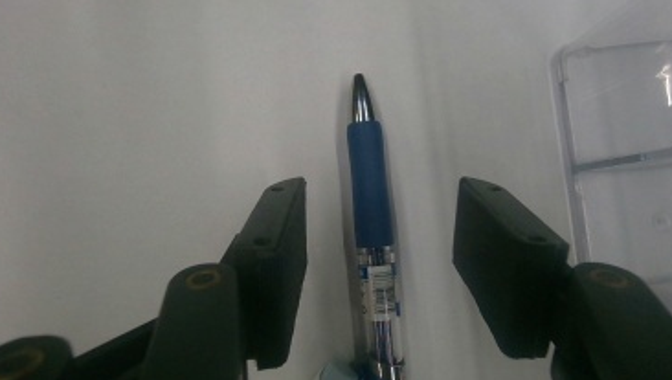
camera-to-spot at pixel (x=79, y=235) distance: 129 millimetres
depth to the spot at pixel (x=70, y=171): 131 millimetres
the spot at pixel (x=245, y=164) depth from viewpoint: 133 millimetres
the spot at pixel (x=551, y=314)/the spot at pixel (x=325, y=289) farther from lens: the spot at pixel (x=325, y=289)
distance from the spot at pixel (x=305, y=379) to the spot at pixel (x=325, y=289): 30 millimetres
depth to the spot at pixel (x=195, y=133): 133 millimetres
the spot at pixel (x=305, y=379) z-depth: 131 millimetres
